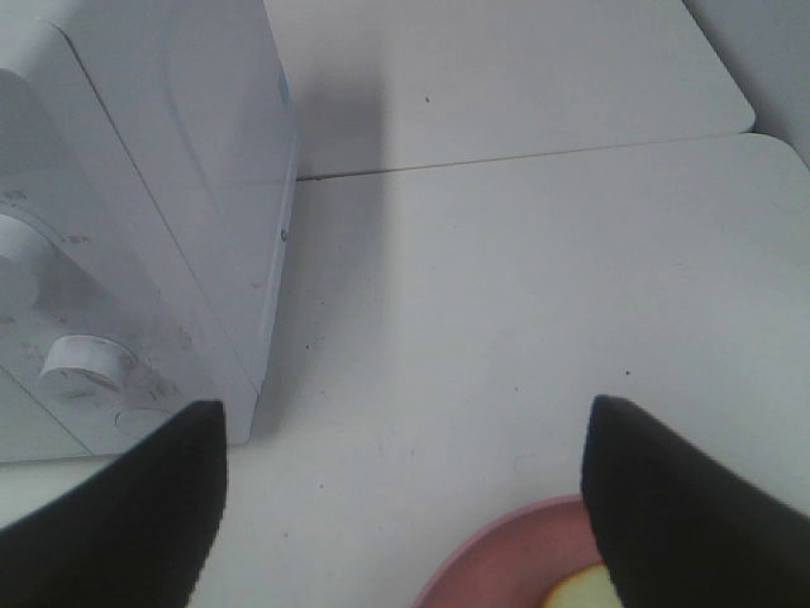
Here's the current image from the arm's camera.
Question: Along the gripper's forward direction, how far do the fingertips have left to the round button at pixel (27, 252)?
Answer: 0.122 meters

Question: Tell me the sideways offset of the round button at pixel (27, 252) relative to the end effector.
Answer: left by 0.135 meters

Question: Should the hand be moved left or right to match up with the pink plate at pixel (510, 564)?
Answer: right

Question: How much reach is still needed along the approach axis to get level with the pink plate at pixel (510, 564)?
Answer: 0.136 meters

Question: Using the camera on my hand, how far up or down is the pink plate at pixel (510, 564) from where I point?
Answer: down by 0.166 meters

